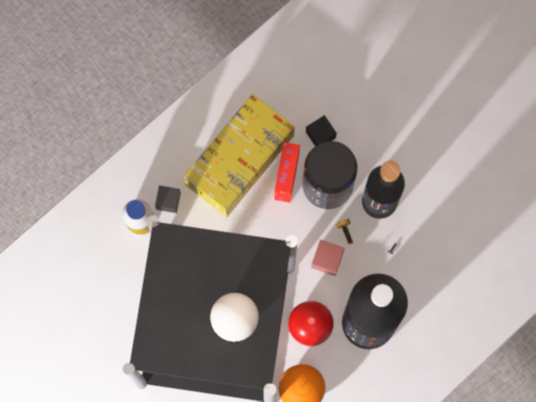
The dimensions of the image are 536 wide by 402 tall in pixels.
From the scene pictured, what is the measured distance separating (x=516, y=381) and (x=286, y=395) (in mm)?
1018

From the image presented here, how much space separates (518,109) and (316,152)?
0.393 m

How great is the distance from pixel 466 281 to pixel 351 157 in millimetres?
302

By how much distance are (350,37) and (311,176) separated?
1.057 ft

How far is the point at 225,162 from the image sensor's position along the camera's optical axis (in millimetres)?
2541

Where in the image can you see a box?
(239, 155)

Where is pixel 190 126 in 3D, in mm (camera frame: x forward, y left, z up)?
(2622, 130, 125)

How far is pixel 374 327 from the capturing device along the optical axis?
2.309 meters

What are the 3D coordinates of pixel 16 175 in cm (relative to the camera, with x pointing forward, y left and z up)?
(344.4, 55.6, 5.6)

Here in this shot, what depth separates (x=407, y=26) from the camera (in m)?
2.660

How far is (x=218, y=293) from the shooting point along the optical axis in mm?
2317

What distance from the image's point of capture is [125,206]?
2.512m

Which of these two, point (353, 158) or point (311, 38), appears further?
point (311, 38)

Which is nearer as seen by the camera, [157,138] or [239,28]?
[157,138]

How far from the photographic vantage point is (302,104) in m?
2.631

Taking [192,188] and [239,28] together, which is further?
[239,28]

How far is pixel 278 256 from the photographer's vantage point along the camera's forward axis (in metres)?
2.328

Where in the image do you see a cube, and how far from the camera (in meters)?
[327, 258], 2.533 meters

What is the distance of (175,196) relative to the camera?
100.86 inches
